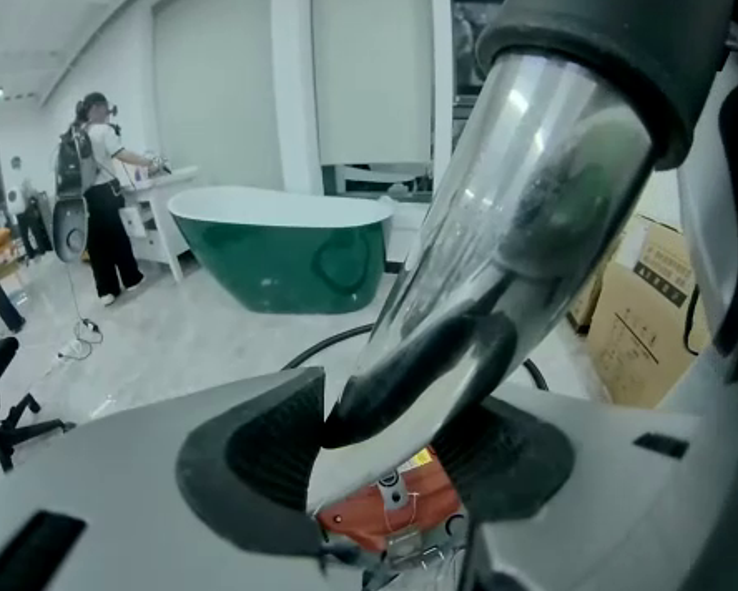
What's the depth of the green bathtub at pixel [278, 251] in this frame (metres)? -> 1.09 metres
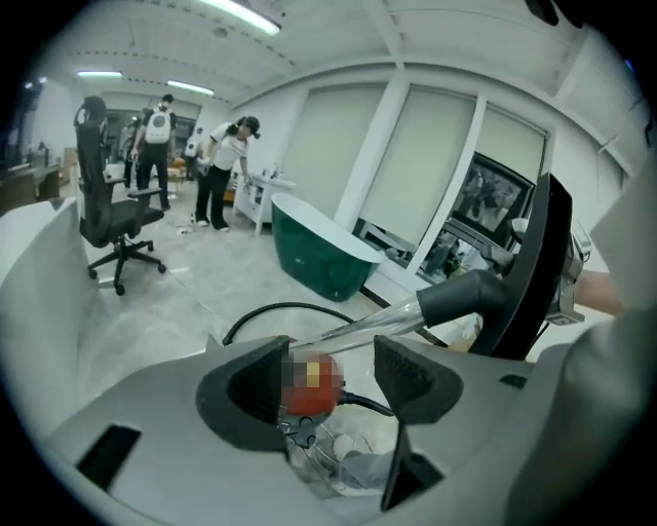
What's the depth of the wand at pixel [379, 328] in this frame (metres)? -> 0.16 metres
